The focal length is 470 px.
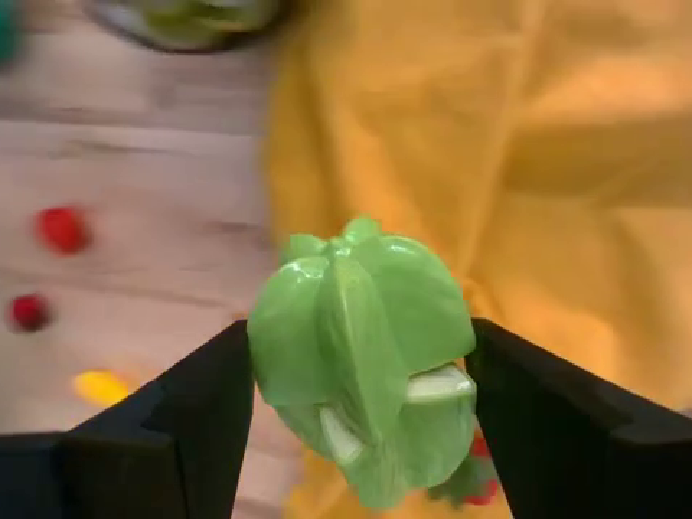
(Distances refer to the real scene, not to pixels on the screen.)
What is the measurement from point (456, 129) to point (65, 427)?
0.309m

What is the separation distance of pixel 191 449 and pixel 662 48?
212 mm

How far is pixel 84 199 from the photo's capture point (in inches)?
9.90

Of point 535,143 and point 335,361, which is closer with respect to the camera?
point 335,361

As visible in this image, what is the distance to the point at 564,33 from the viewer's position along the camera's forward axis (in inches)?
7.30

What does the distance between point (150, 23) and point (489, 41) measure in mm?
121

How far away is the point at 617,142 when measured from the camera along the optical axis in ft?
0.613

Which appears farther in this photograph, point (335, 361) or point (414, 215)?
point (414, 215)

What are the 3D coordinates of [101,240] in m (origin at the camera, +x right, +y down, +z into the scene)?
(-0.139, -0.011, 0.257)

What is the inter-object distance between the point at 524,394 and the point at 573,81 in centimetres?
15.2

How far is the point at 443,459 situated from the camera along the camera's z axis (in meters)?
0.104

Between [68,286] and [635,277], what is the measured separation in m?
0.298

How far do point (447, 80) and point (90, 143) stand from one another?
18.6 centimetres

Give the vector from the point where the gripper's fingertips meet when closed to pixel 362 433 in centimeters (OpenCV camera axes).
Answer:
(-0.1, 1.7, -1.4)

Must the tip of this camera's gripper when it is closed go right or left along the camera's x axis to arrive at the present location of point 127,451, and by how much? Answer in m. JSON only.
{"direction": "left", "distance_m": 0.028}

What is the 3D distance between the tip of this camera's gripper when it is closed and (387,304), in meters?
0.019

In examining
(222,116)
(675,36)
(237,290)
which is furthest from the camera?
(237,290)

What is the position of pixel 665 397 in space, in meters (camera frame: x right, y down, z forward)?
(0.141, 0.061, 0.213)

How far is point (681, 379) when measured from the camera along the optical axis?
0.212m

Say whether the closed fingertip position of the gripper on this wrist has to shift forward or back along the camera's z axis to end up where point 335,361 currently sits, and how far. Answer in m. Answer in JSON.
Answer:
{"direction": "back", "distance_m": 0.017}

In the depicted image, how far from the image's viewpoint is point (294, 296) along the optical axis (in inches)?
3.71

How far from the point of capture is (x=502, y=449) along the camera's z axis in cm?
8.8

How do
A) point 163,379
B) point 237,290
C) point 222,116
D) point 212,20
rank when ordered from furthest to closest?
point 237,290 → point 222,116 → point 212,20 → point 163,379

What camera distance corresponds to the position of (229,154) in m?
0.230

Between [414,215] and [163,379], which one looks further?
[414,215]

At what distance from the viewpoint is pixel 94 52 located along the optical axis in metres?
0.227

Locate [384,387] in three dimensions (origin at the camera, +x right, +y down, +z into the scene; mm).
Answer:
(7, 25, 93)
